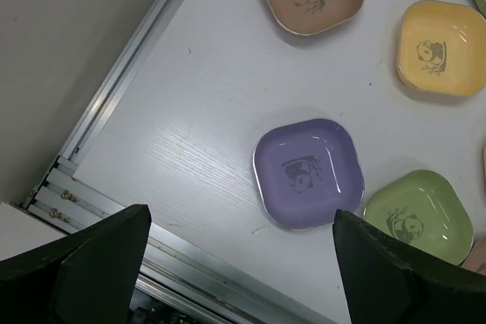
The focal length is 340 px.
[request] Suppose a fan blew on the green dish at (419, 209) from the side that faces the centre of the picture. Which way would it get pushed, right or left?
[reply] right
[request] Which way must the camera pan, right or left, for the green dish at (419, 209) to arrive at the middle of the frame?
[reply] right
